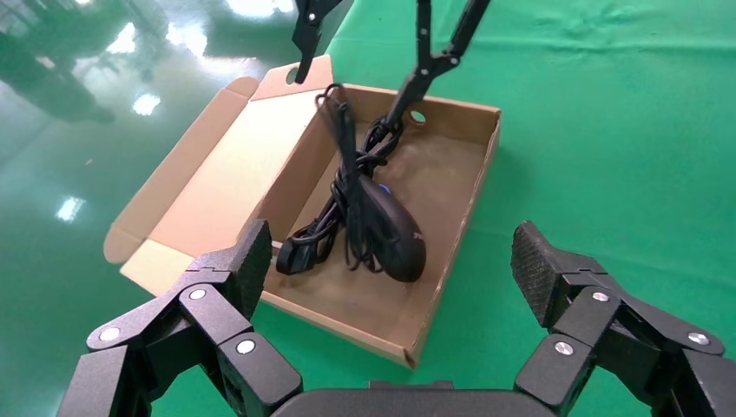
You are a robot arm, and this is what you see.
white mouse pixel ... White mouse not found
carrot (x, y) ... Not in this picture
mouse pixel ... (395, 230)
